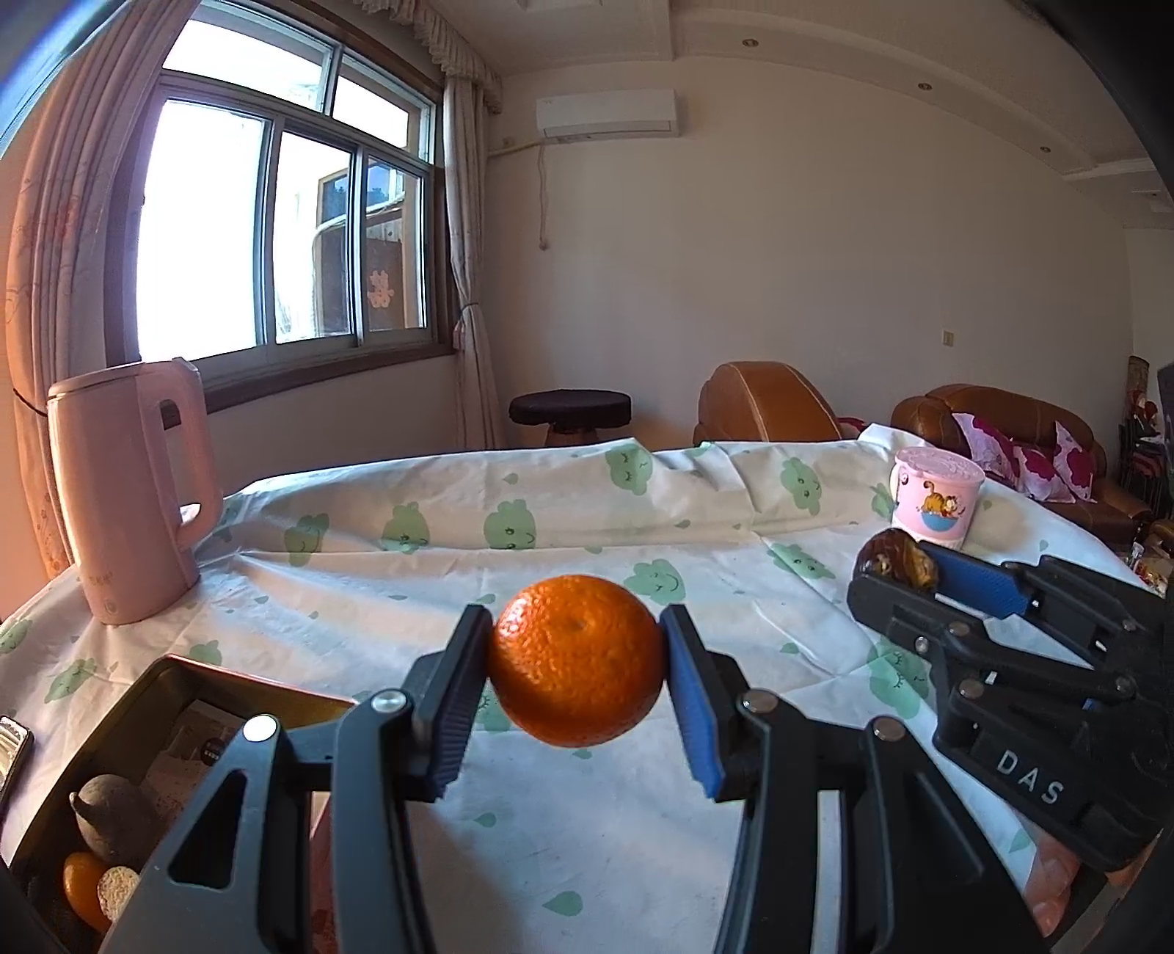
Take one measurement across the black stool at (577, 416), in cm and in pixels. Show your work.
Physical size ≈ 56.0 cm
Endpoints: (511, 420), (630, 414)
Size in pixels = √((630 − 511)² + (420 − 414)²) = 119 px
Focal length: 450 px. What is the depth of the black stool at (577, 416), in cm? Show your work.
Distance from the camera = focal length × physical size / size in pixels = 450 × 56.0 / 119 = 211.8 cm
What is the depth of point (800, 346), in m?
2.162
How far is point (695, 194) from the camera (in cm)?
197.6
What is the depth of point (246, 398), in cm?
103.4
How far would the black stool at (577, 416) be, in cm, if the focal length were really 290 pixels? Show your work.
Distance from the camera = focal length × physical size / size in pixels = 290 × 56.0 / 119 = 136.5 cm
